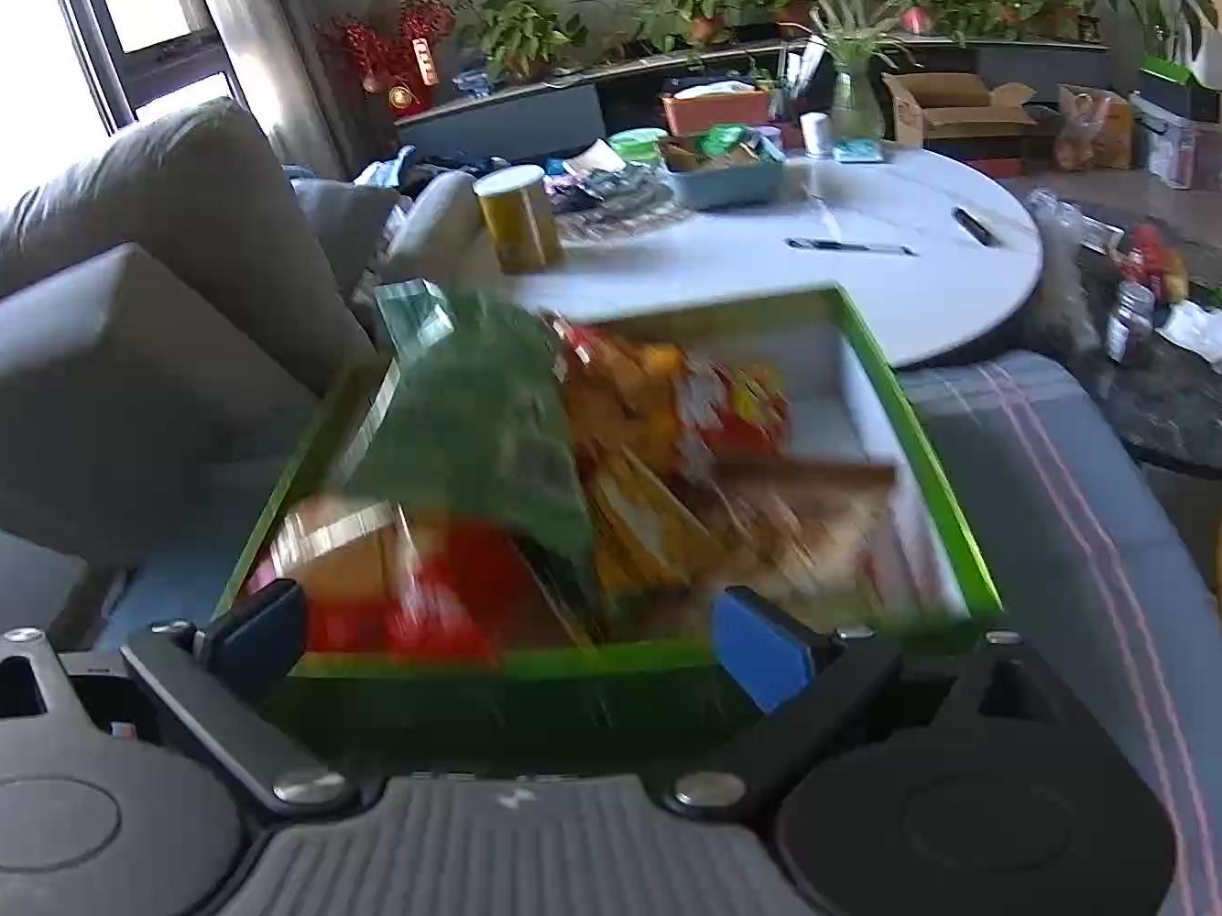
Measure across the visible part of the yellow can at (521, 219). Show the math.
True size ≈ 7.1 cm
Edge pixels: (487, 227), (552, 212)
Size in the image = √((552 - 487)² + (227 - 212)²) = 67 px
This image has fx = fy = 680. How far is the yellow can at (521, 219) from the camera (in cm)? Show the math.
Distance from the camera = focal length · true size / size in the image = 680 · 7.1 / 67 = 72.1 cm
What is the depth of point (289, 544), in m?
0.219
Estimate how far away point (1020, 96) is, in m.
1.355
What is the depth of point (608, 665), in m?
0.170
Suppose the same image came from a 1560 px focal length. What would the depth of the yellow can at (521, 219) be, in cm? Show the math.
Distance from the camera = focal length · true size / size in the image = 1560 · 7.1 / 67 = 165.3 cm
